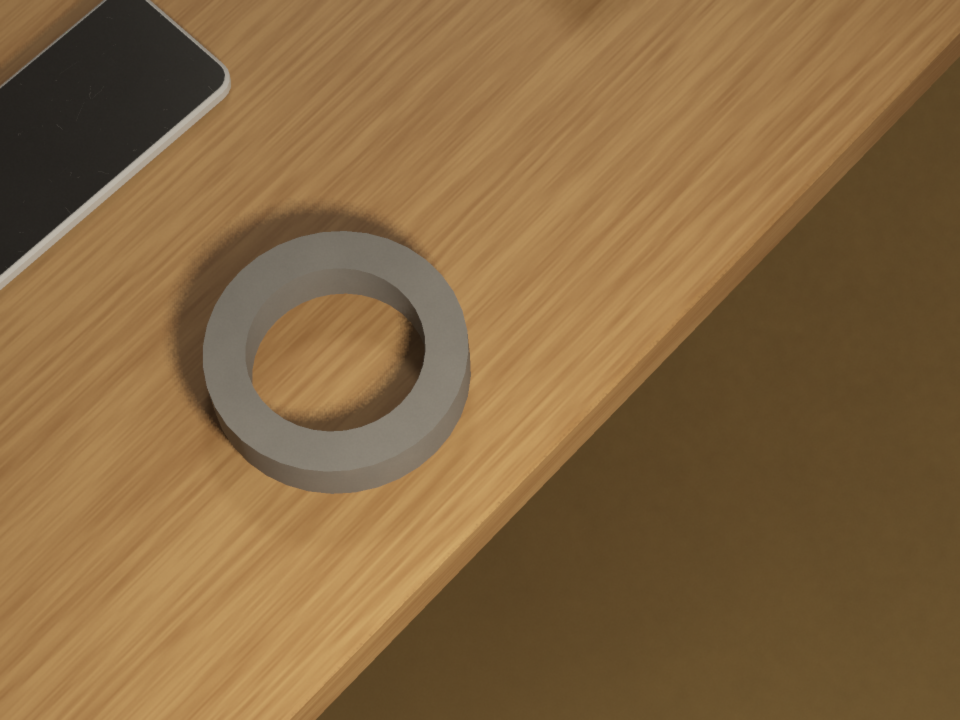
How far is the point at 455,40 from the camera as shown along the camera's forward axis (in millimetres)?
1203

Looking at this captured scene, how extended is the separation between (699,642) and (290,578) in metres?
0.953

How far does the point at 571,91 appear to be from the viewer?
1189mm

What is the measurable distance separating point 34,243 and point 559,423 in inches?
9.62

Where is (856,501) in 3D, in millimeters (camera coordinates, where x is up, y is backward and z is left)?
(-110, -2050, -292)

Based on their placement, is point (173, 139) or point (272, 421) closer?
point (272, 421)

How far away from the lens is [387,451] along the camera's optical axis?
1091mm

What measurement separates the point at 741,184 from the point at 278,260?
0.207 metres

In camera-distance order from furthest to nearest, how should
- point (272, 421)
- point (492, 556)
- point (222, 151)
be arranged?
point (492, 556) > point (222, 151) > point (272, 421)

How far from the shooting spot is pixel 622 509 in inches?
80.94

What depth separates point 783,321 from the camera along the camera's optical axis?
6.953 feet

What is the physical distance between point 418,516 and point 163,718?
0.134 m

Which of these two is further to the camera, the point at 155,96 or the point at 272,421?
the point at 155,96

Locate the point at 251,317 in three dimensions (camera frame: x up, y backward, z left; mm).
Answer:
(18, -1120, 97)

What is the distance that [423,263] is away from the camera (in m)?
1.127

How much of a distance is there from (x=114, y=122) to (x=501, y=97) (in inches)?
6.83

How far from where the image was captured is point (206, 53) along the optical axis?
1196 mm

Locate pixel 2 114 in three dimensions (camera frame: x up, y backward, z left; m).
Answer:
(0.110, -1.187, 0.214)

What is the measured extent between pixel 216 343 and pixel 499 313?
123mm

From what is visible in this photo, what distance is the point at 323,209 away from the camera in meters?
1.168

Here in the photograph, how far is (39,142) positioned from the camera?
1.179 meters

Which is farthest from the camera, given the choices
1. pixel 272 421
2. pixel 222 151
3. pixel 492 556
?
pixel 492 556
